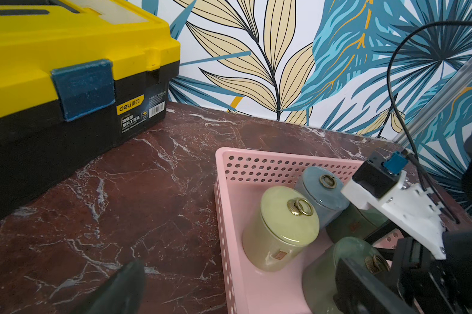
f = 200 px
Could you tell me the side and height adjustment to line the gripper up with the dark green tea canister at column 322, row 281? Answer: 4.1 in right, 6.4 in down.
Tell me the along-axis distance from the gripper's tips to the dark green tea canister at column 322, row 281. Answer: 3.7 in.
